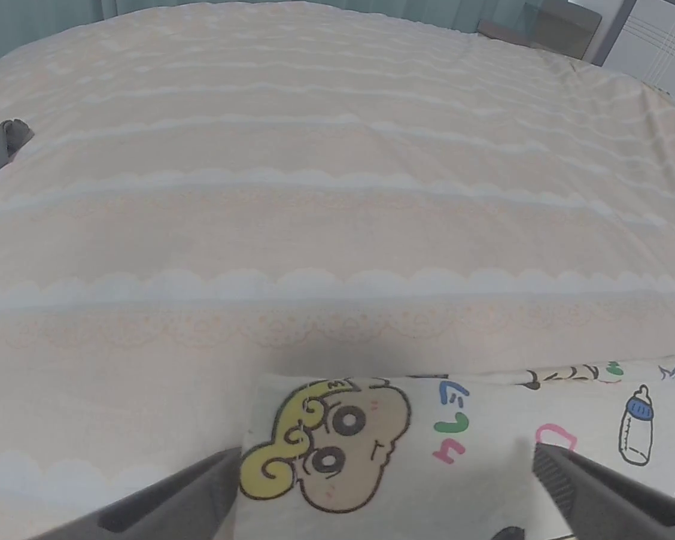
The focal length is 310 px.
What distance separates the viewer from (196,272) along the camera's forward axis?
13.0 centimetres

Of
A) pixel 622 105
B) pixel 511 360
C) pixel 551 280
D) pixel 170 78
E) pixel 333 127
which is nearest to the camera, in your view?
pixel 511 360

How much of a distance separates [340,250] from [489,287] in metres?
0.073

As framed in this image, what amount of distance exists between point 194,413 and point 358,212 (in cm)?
11.8

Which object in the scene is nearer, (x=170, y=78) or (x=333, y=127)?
(x=333, y=127)

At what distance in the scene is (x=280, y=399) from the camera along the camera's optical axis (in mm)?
84

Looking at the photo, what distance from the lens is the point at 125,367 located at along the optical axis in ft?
0.333

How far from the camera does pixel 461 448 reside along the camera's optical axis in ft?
0.273

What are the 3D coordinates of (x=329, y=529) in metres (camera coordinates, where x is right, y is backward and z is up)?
(-0.005, -0.068, -0.070)

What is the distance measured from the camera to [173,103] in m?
0.241

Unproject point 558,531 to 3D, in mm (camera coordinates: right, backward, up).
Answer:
(72, -65, -89)

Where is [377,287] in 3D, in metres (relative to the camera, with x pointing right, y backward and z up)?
(0.017, -0.131, -0.007)

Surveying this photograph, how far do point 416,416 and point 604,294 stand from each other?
0.143 meters

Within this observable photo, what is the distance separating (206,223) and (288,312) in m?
0.067

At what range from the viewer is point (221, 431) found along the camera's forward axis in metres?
0.091

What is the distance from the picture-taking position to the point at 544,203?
190 millimetres

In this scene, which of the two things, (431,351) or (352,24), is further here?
(352,24)

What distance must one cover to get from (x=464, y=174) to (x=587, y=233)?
0.099 meters

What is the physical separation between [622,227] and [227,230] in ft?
0.937

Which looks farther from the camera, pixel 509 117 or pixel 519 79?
pixel 519 79

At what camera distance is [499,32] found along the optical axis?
39.66 inches

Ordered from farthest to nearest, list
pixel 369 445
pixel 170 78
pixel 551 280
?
pixel 170 78
pixel 551 280
pixel 369 445

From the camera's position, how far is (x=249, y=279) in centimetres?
13.0
